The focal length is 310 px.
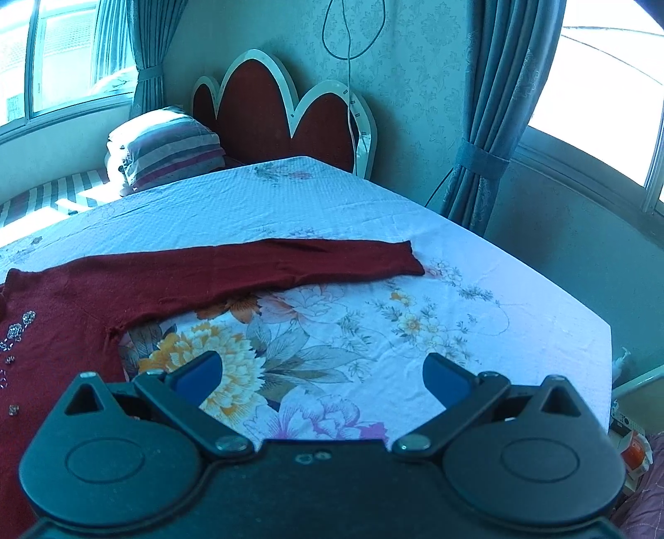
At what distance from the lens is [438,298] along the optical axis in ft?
1.270

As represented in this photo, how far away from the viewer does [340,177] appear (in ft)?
2.356

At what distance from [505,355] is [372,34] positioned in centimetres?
107.0

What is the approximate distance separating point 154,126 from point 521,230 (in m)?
1.509

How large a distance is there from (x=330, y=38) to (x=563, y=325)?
3.904 feet

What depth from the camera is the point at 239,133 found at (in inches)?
55.15

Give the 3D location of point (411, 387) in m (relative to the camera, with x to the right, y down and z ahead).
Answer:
(0.081, 0.100, 0.274)

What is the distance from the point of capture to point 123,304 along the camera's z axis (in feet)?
0.959

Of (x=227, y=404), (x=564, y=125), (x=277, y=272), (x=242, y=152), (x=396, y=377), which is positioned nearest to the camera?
(x=227, y=404)

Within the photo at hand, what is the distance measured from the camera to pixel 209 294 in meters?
0.324

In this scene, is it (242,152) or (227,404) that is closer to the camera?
(227,404)

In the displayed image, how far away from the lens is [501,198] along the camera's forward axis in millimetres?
773

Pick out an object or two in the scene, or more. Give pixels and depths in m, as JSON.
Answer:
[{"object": "bedsheet", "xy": [332, 199], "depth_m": 0.602}]

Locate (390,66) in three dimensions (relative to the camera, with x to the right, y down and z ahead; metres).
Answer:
(0.218, -0.720, 0.832)

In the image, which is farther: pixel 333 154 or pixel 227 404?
pixel 333 154

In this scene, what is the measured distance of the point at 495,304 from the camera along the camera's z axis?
0.392 metres

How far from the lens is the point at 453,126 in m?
0.796

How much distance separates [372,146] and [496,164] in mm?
438
